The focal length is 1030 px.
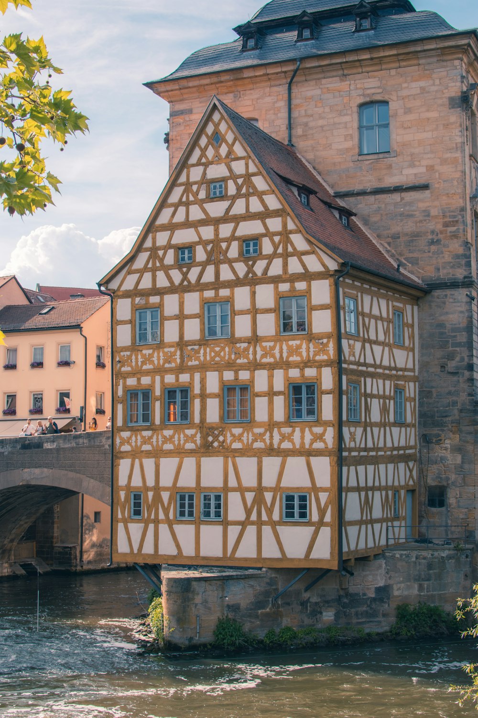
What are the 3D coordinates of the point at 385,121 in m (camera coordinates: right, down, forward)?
(4.32, -7.02, 30.50)

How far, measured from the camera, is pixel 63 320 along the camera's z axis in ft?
141

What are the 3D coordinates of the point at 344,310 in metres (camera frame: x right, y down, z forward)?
(2.50, -1.13, 24.33)

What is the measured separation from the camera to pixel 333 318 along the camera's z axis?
23828 mm

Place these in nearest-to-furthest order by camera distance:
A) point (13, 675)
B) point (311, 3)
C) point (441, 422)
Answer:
1. point (13, 675)
2. point (441, 422)
3. point (311, 3)

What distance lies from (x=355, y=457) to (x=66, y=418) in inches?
774

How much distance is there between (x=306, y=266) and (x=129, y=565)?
2129 centimetres

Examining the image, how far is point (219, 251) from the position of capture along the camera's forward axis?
25203mm

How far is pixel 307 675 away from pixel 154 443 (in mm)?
7083

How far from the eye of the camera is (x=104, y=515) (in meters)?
41.6

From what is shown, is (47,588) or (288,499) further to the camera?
(47,588)

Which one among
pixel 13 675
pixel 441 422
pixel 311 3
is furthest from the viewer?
pixel 311 3

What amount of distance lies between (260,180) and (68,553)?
20.9 m

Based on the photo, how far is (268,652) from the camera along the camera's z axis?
76.0 feet

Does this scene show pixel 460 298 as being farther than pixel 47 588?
No

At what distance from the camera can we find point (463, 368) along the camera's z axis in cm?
2838

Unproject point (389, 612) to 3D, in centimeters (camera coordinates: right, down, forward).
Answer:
(364, 613, 2495)

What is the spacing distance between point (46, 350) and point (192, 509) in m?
19.6

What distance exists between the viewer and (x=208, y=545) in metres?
24.4

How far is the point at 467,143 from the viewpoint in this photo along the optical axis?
2977cm

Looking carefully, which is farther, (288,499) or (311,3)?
(311,3)

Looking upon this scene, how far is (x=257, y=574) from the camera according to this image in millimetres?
23594

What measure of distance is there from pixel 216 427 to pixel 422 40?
13.1 meters
